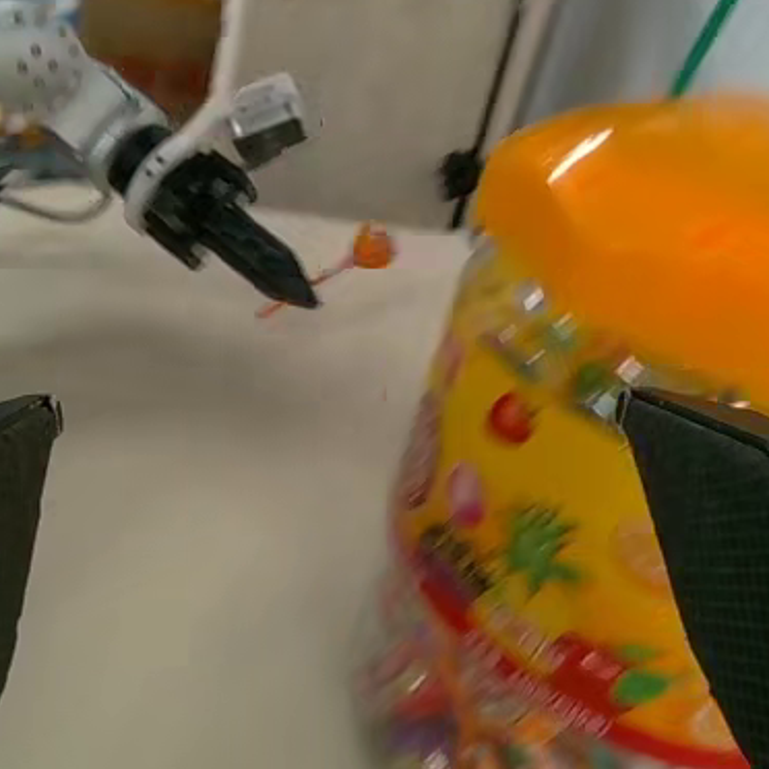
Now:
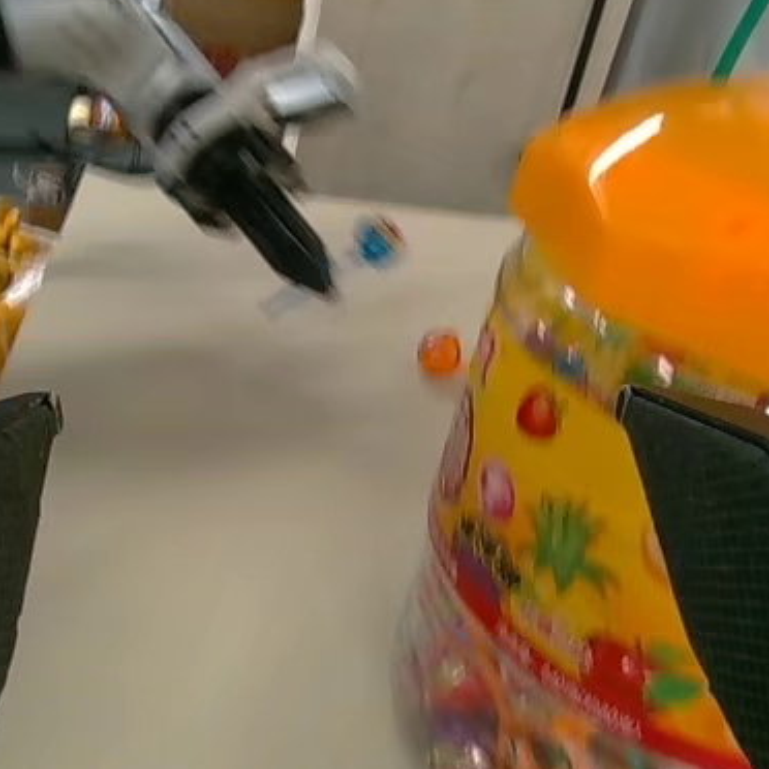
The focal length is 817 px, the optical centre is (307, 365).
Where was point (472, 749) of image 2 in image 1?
[435, 755]
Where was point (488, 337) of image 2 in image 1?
[453, 345]
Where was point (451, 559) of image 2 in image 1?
[416, 566]
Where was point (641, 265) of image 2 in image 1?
[617, 272]
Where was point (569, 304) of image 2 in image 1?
[541, 311]
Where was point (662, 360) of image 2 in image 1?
[636, 365]
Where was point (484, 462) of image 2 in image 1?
[453, 467]
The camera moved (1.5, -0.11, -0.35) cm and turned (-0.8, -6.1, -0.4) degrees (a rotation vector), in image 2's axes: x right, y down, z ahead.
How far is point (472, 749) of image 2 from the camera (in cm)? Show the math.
Same point in image 1: (435, 755)
Lens distortion: small
Without the rotation = (435, 755) rotated by (0.8, 6.1, 0.4) degrees = (522, 751)
Shift in x = 522 - 472 = 50 px
Pixels from centre = 522 - 307 = 215 px
Depth = (focal length * move right - pixels from centre * move ahead) / shift = (817 * 1.5 - 215 * (-0.35)) / 50 = (1225.5 - (-75.25)) / 50 = 1300.75 / 50 = 26.0 cm
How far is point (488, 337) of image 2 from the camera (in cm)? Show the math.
Same point in image 1: (453, 345)
Lens distortion: small
Without the rotation = (453, 345) rotated by (0.8, 6.1, 0.4) degrees = (545, 334)
Shift in x = 545 - 488 = 57 px
Pixels from centre = 545 - 307 = 238 px
Depth = (focal length * move right - pixels from centre * move ahead) / shift = (817 * 1.5 - 238 * (-0.35)) / 57 = (1225.5 - (-83.3)) / 57 = 1308.8 / 57 = 23.0 cm
